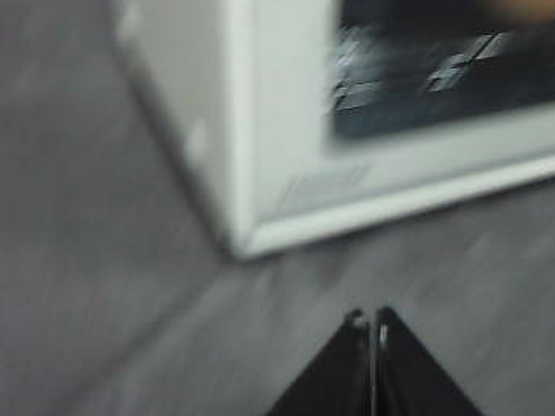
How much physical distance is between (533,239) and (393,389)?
0.303 meters

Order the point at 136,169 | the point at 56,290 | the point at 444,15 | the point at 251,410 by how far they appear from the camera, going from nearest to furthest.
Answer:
the point at 444,15 < the point at 251,410 < the point at 56,290 < the point at 136,169

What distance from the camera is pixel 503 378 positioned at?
305mm

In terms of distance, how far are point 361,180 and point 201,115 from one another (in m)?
0.076

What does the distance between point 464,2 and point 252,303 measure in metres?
0.162

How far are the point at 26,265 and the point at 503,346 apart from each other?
220 mm

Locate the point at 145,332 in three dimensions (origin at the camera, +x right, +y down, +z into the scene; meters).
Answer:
(-0.055, 0.053, 0.325)

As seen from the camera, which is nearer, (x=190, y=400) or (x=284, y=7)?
(x=284, y=7)

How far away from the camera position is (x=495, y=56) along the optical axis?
303 mm

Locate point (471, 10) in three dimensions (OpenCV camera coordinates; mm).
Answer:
(77, -79, 279)

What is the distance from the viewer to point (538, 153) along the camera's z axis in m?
0.362

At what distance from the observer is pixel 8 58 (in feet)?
1.604

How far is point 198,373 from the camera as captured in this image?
309 millimetres

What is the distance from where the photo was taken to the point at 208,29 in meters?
0.268

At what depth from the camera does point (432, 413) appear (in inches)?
3.36

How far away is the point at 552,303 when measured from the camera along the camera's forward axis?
33.7 centimetres

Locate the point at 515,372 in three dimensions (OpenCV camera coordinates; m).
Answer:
(0.103, 0.071, 0.308)

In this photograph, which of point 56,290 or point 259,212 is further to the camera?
point 56,290

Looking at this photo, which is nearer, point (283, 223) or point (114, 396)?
point (114, 396)

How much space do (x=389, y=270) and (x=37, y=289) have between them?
0.160m

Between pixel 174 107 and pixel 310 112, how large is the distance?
10.6 cm

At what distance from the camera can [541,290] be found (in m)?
0.343

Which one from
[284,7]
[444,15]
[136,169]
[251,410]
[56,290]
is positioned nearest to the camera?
[284,7]
